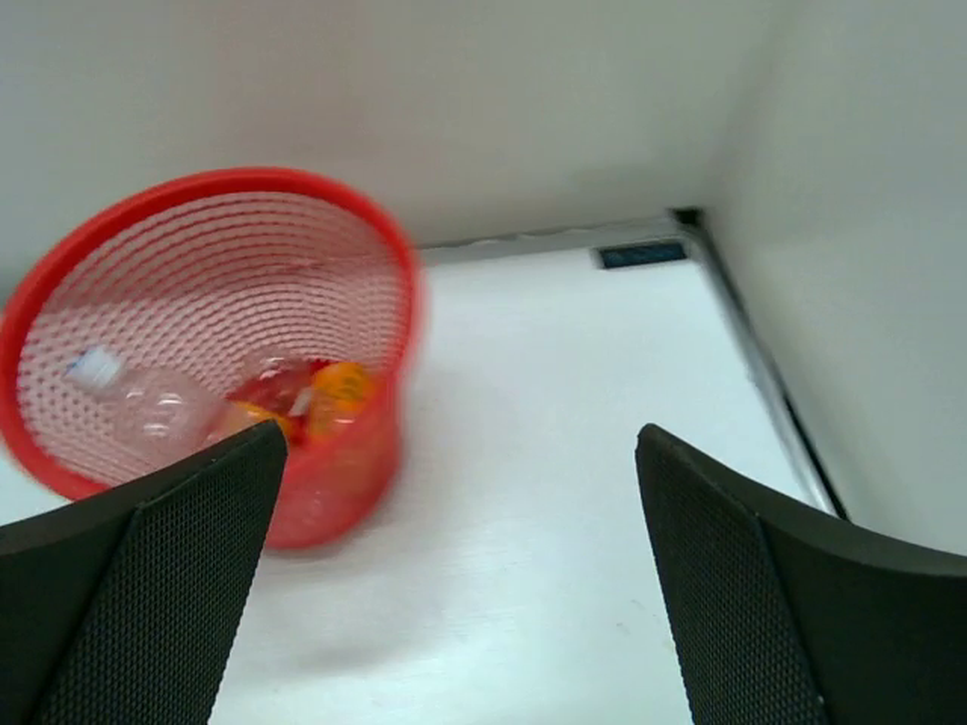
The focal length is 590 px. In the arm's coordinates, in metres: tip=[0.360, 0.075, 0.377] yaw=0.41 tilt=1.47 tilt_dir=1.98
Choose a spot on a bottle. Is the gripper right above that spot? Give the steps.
Bottle: pixel (162, 411)
Spot straight below the gripper: (484, 652)
Offset right in the image: about -0.257 m
Offset up in the image: about 0.162 m
Image right, in the arm's axes = (cos(yaw), sin(yaw)) = (cos(0.41), sin(0.41)) = (0.917, 0.399)
Image up, in the arm's axes = (-sin(yaw), cos(yaw)) = (-0.399, 0.917)
Move = offset right * image right + offset up * image up = -0.257 * (0.917, 0.399) + 0.162 * (-0.399, 0.917) = (-0.300, 0.046) m
Target = tip + move = (0.360, 0.075) + (-0.300, 0.046) = (0.060, 0.121) m
Length of the move = sqrt((-0.300)^2 + 0.046^2) = 0.304 m
Lined up (within 0.02 m)? 0.304 >= 0.02, so no
